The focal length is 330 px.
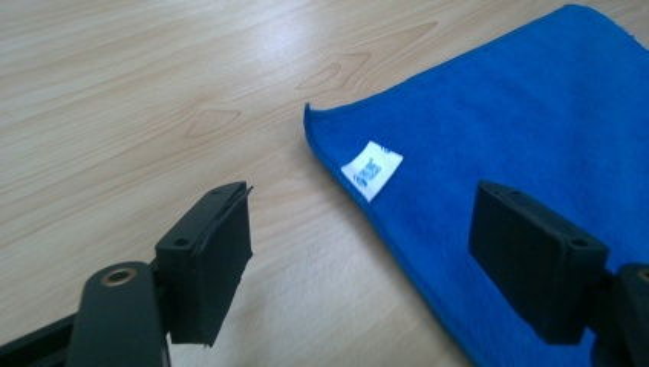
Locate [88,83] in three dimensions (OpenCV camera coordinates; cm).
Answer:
(-12.9, -5.5, 18.0)

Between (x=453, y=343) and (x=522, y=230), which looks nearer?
(x=522, y=230)

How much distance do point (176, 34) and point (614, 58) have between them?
0.315 m

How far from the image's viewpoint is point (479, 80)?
8.63 inches

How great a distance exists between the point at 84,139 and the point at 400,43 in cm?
20.1

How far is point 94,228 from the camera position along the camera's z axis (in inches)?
5.51

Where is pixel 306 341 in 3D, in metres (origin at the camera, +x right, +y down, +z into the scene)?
(-0.006, 0.062, 0.128)

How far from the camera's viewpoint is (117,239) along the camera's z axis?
0.139m

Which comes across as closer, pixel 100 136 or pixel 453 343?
pixel 453 343

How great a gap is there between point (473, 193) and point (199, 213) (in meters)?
0.141

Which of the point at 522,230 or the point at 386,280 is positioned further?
the point at 386,280

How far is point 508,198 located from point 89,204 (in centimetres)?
16.3

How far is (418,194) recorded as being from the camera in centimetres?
16.6

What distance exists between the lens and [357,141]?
18.0cm

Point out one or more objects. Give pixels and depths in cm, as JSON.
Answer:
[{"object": "white label", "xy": [372, 168], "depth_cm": 17.1}]

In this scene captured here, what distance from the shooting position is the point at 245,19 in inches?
8.90

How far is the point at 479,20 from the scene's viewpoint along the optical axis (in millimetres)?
261

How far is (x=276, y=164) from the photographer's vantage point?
16.8 centimetres
